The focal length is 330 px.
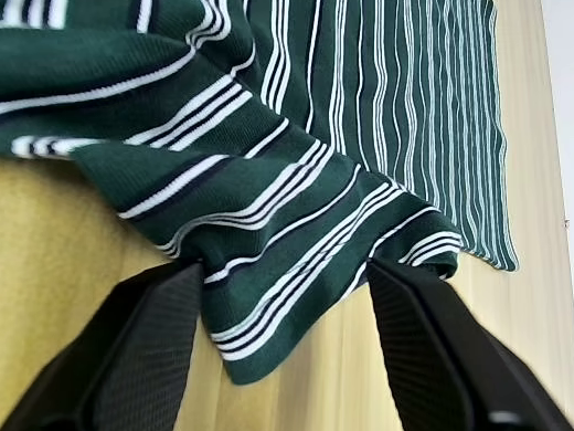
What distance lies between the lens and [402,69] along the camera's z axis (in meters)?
0.224

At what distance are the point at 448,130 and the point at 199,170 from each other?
0.804 feet

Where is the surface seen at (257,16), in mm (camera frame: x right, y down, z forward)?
(-11, -75, 131)

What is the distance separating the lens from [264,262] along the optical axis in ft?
0.384

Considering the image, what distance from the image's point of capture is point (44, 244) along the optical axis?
83mm

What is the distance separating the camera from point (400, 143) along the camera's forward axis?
0.686 ft

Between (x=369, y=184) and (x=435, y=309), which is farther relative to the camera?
(x=369, y=184)

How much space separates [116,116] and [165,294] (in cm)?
4.7

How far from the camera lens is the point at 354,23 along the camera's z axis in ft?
0.605

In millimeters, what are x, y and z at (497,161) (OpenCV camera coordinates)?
(218, -55, 352)

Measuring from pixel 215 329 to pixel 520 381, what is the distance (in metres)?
0.081

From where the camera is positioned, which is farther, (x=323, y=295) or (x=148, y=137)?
(x=323, y=295)

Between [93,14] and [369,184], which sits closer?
[93,14]

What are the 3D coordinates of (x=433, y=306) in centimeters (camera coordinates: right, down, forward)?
(2.9, 1.8, 6.5)

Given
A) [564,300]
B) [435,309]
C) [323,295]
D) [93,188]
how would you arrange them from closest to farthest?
[435,309] < [93,188] < [323,295] < [564,300]

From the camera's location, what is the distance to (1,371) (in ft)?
0.247

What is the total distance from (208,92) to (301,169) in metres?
0.042

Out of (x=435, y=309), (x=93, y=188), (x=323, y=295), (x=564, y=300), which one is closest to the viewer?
(x=435, y=309)

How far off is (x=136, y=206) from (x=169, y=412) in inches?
1.96

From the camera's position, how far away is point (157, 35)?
86mm

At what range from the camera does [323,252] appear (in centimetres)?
13.7

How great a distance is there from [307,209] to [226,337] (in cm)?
5.5

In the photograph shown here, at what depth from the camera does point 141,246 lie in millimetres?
96
